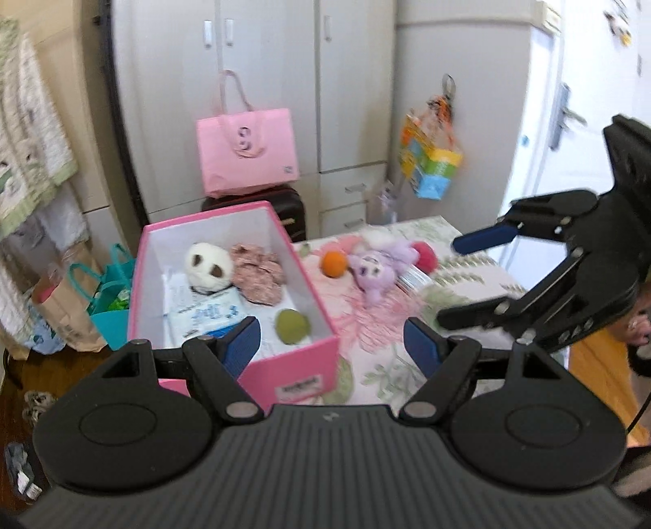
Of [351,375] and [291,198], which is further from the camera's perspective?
[291,198]

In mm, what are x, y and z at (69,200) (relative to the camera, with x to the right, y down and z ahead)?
(-979, -194, 827)

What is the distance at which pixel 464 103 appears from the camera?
0.835m

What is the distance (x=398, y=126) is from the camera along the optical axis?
3.992ft

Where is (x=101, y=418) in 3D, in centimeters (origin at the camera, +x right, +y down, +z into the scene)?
(-5.2, 3.8, 4.7)

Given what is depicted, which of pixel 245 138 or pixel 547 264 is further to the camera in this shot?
pixel 547 264

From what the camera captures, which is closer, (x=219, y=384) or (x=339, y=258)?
(x=219, y=384)

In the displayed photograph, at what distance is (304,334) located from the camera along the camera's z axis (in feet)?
1.243

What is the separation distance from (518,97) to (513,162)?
192 millimetres

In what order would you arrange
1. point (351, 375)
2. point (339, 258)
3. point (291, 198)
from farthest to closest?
point (291, 198) → point (339, 258) → point (351, 375)

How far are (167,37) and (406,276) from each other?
3.207ft

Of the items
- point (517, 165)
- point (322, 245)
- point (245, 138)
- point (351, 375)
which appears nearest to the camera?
point (351, 375)

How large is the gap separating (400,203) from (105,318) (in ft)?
4.155

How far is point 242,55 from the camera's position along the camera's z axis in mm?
833

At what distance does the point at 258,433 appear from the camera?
2.05 inches

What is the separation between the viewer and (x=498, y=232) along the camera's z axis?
0.688 ft

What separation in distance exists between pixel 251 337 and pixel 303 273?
21.7cm

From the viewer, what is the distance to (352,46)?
969 mm

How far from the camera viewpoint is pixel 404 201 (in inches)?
51.50

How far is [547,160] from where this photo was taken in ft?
2.463

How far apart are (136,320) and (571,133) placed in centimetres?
119.9

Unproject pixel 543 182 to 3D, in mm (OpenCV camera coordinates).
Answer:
(703, -227, 799)

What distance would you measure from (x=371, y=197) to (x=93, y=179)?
1.217 meters
